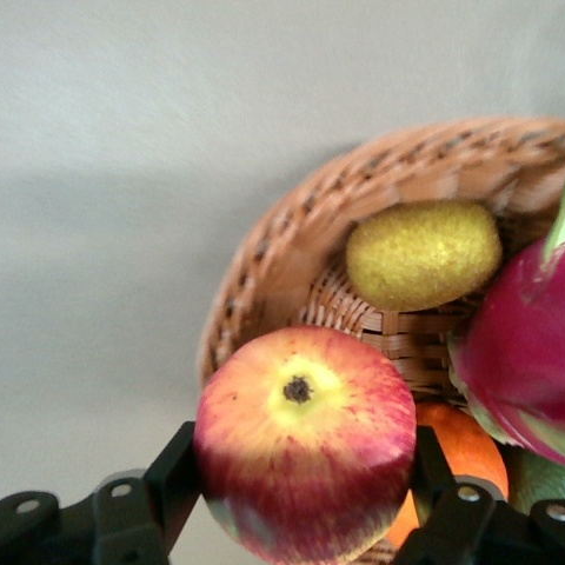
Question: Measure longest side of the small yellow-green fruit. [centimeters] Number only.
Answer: 6.5

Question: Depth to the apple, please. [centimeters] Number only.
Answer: 11.8

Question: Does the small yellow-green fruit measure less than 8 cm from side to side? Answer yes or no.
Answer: Yes.

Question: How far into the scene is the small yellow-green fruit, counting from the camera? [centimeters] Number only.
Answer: 18.2

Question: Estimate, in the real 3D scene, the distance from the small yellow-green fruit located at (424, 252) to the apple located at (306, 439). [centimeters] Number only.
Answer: 9.4

